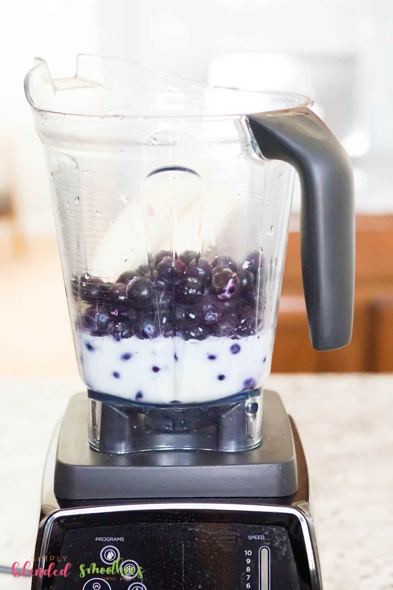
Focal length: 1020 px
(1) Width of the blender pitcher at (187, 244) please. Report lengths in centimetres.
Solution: Roughly 19.0 cm
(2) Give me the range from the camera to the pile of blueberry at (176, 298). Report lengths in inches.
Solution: Roughly 26.0 in
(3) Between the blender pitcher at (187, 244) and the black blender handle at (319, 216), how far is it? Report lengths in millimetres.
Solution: Roughly 93 mm
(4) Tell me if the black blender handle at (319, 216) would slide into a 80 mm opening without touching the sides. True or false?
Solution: True
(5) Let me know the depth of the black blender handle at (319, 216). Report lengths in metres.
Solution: Roughly 0.617 m
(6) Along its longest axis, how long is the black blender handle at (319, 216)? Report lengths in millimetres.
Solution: Roughly 147 mm
